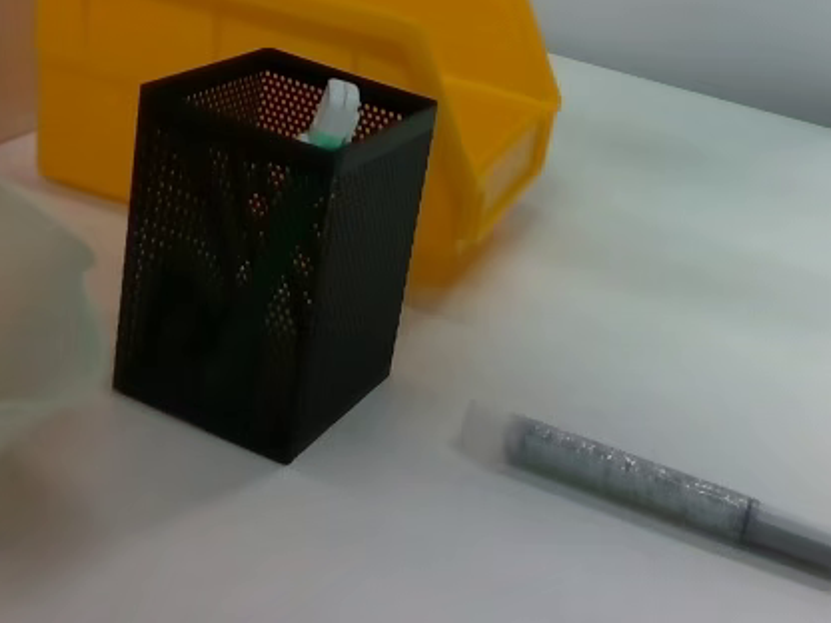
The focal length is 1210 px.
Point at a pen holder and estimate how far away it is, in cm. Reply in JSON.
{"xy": [268, 244], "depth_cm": 37.2}
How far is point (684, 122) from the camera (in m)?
0.812
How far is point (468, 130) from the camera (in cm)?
60.3
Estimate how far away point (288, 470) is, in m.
0.389
